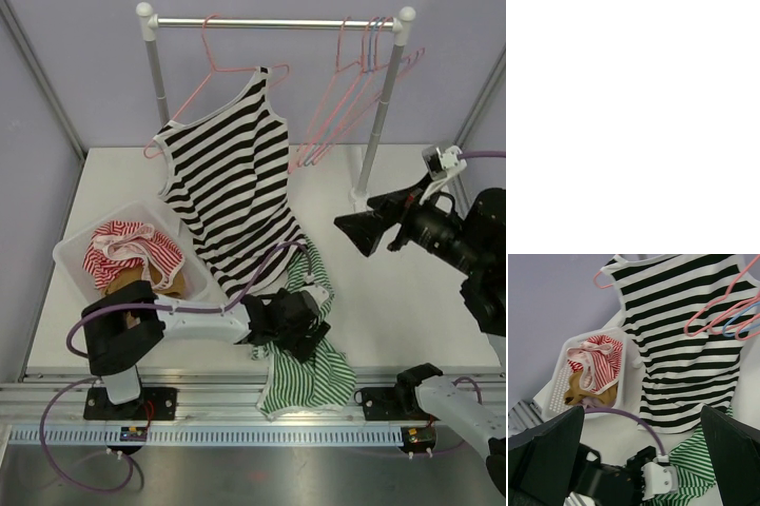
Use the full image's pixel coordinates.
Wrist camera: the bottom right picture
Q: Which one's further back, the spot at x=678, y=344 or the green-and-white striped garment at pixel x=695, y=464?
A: spot at x=678, y=344
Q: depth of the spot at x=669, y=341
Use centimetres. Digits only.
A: 58.9
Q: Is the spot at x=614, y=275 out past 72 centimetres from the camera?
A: No
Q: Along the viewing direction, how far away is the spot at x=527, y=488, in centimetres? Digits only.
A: 7.8
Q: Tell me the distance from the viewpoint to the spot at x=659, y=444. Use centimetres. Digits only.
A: 47.8
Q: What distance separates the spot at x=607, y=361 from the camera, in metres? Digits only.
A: 0.646
